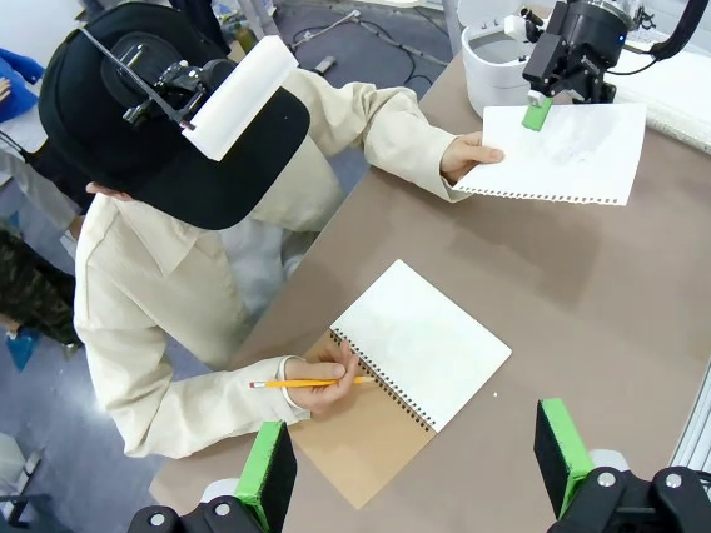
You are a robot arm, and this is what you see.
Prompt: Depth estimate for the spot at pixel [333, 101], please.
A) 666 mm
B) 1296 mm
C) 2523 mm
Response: A) 666 mm

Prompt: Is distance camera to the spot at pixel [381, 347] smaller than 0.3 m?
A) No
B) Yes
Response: A) No

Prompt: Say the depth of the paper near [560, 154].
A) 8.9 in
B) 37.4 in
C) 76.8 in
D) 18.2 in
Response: D) 18.2 in

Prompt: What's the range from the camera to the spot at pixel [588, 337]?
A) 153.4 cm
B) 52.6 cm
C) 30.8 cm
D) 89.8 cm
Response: B) 52.6 cm

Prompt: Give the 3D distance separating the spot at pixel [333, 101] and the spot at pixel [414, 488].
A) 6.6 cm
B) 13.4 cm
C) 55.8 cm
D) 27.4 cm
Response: C) 55.8 cm

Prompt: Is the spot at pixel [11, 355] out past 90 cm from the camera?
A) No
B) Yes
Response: B) Yes

